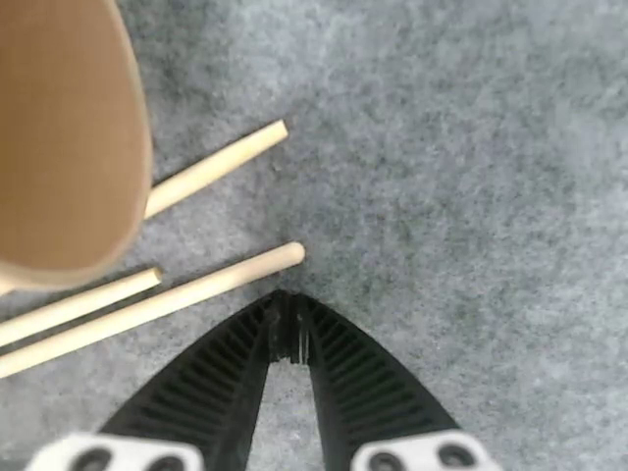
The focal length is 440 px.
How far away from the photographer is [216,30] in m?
0.108

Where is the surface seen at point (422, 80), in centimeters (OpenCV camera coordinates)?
(2.5, -3.9, 11.1)

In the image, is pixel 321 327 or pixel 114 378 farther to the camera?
pixel 114 378

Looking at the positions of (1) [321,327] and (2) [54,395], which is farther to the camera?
(2) [54,395]

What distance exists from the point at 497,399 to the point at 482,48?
101 millimetres

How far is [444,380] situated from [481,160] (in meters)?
0.066

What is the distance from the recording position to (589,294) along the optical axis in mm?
126

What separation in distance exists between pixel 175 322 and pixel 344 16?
0.306 feet

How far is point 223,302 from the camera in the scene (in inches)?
4.94

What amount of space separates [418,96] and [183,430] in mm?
92

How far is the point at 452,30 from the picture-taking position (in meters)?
0.108

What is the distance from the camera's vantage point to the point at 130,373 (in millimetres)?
131

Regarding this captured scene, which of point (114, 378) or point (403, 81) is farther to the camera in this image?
point (114, 378)

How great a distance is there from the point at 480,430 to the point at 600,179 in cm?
8.2

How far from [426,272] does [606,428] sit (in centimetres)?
7.9

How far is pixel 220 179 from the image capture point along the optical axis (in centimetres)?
11.7

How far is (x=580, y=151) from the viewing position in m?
0.115

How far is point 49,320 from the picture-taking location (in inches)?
4.81

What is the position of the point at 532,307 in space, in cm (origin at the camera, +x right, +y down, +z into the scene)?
(6.0, 2.0, 12.7)

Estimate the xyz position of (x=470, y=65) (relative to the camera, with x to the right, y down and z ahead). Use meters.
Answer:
(0.036, -0.042, 0.110)

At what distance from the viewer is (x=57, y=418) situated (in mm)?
136
